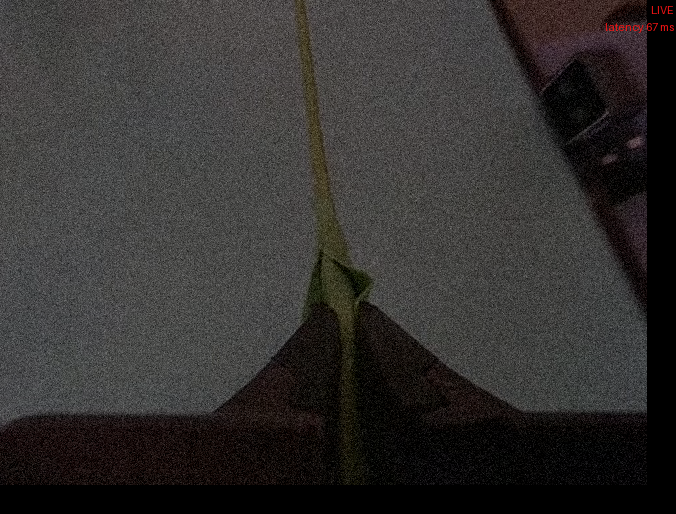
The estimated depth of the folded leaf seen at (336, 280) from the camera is 11.2 cm.
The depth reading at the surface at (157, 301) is 24.7 cm.
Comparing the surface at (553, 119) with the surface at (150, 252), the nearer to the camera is the surface at (150, 252).
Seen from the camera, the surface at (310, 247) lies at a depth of 26.9 cm.
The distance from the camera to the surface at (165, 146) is 27.8 cm.
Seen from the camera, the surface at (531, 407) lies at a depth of 25.5 cm.
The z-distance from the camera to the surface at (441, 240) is 28.0 cm.
